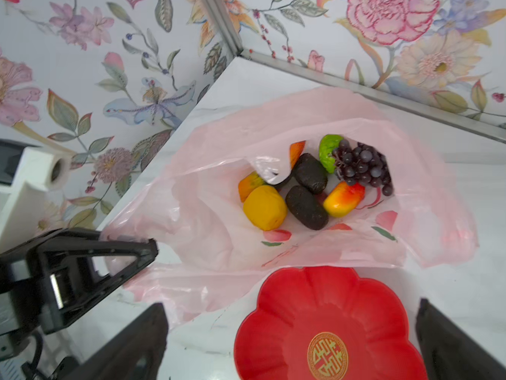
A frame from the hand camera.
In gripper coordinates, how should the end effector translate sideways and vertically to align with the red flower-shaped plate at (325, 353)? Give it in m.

right: 0.050, down: 0.302

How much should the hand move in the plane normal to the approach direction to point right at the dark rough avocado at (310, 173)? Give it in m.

right: 0.032, down: 0.113

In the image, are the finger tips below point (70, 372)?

no

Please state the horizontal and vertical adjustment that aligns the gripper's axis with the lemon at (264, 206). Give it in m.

left: 0.047, down: 0.151

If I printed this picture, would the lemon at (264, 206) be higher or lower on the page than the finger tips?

higher

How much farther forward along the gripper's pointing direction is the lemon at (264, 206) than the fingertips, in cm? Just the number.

30.6

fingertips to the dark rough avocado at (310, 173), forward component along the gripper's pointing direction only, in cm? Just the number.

35.1

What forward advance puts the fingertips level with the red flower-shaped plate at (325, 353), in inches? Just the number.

6.6

